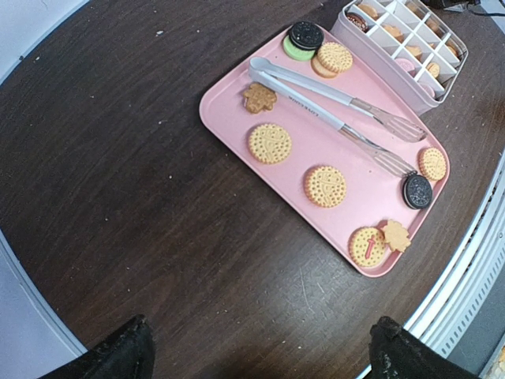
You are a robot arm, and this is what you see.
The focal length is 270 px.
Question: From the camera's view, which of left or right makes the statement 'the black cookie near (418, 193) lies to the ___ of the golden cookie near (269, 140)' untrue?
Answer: left

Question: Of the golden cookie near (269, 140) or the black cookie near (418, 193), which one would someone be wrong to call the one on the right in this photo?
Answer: the golden cookie

